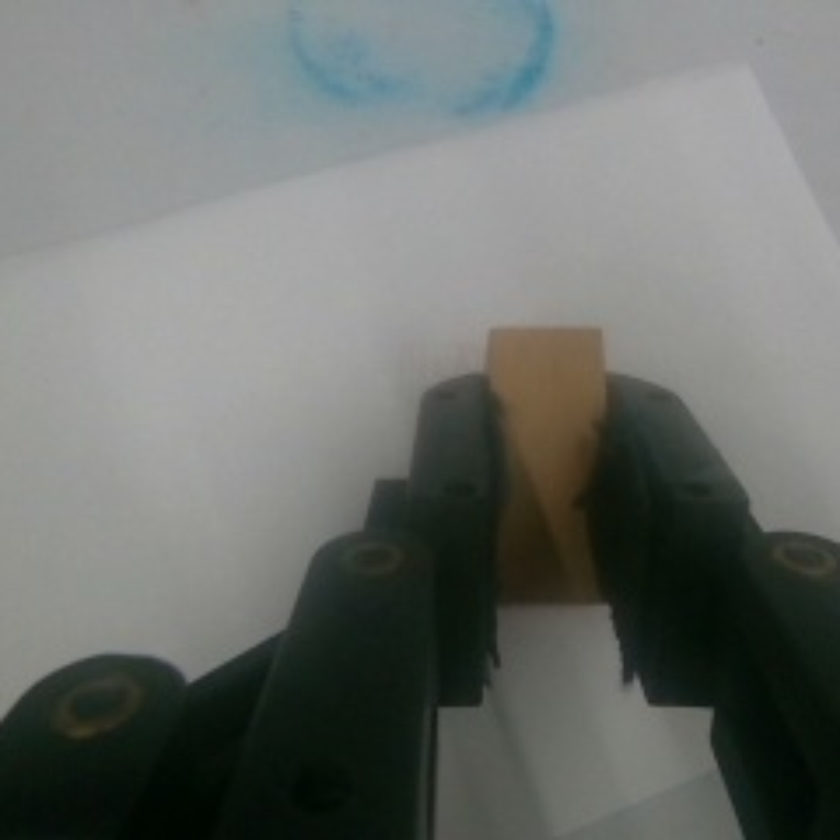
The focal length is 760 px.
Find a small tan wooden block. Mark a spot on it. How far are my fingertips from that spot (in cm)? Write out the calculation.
Where the fingertips would meet: pixel (542, 463), depth ≈ 11.2 cm
Small tan wooden block: pixel (547, 362), depth ≈ 9.7 cm
Ahead = object depth - fingertip depth = 9.7 - 11.2 = -1.5 cm
Right of the fingertips ≈ 0.0 cm
Down from the fingertips ≈ -1.4 cm
Distance = √(ahead² + right² + down²) = √((-1.5)² + 0.0² + (-1.4)²) = 2.1 cm
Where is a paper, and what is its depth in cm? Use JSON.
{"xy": [145, 386], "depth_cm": 11.6}
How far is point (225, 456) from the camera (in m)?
0.114
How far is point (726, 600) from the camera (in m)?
0.074
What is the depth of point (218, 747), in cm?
6.4
